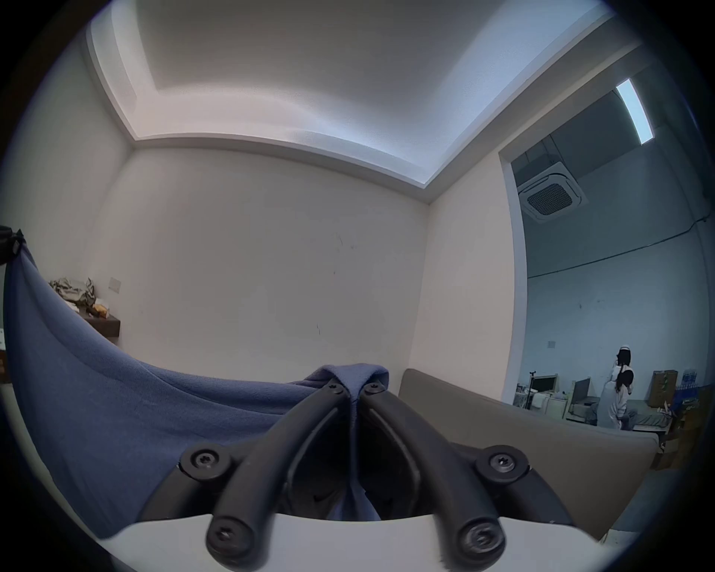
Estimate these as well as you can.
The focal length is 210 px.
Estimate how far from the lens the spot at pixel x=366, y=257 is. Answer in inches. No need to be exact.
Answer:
It's roughly 59 in from the lens.
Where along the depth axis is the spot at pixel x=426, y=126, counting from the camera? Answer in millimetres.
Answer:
1285 mm.
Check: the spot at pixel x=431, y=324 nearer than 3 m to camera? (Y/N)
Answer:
Y.
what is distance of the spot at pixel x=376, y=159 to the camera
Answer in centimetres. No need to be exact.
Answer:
That's 156 cm.
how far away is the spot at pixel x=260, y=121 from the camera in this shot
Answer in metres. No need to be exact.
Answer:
About 1.34 m from the camera.
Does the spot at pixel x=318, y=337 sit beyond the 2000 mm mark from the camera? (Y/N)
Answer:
N.
